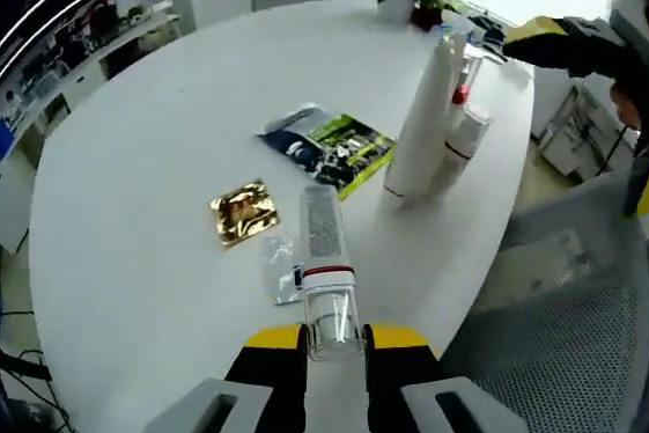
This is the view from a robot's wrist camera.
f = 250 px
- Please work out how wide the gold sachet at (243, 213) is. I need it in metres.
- Probably around 0.064 m.
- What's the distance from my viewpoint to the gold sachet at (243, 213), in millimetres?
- 244 mm from the camera.
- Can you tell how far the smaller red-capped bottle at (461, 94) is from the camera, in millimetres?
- Maybe 161 mm.
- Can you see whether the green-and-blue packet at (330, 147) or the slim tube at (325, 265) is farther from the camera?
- Probably the green-and-blue packet.
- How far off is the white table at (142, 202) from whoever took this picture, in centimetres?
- Maybe 24.7 cm.
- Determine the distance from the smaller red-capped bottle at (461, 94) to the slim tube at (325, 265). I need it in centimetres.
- 17.2 cm or so.
